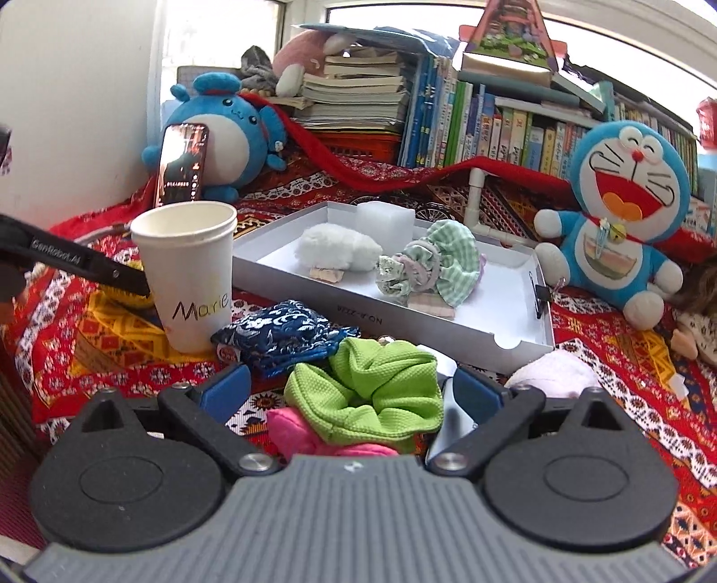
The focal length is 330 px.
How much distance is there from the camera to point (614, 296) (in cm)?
32.8

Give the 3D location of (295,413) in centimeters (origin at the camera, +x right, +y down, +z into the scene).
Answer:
(-2.6, 5.6, 13.8)

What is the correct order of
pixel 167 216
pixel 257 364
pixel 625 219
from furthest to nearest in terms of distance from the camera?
1. pixel 625 219
2. pixel 167 216
3. pixel 257 364

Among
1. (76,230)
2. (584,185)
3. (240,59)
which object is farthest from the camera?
(240,59)

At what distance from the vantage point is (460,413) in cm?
15.1

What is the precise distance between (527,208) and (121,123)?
0.713 metres

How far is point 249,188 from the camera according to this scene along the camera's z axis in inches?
24.03

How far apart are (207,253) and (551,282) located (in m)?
0.383

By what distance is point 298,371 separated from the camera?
15.2 cm

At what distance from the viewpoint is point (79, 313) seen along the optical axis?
233 mm

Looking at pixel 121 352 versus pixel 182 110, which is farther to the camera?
pixel 182 110

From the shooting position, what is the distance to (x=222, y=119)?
1.599 ft

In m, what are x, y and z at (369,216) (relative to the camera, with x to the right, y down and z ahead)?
(0.016, -0.076, 0.367)

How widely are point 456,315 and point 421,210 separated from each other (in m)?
0.279

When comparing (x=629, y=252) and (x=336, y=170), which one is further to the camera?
(x=336, y=170)

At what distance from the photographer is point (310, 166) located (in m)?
0.589

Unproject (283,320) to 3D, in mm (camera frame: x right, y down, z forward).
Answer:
(-47, 23, 218)

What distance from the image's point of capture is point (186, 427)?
0.066 m

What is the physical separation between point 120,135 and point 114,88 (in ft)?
0.294

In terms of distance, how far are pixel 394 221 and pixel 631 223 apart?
0.955 feet

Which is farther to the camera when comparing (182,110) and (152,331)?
(182,110)

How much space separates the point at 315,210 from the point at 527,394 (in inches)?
16.21

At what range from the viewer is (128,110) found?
424mm
